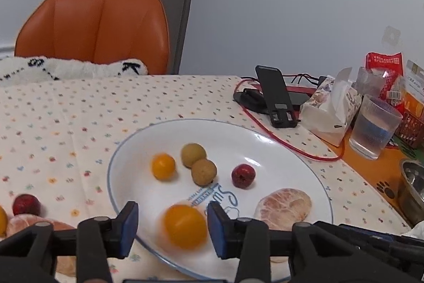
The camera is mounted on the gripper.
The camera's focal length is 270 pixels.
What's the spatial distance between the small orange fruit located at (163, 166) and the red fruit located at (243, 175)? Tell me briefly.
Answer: Straight line: 8cm.
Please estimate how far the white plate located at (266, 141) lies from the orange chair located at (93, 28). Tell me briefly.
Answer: About 66cm, straight-line.
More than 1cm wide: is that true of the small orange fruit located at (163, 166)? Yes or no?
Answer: Yes.
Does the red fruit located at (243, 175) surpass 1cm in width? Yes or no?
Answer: Yes.
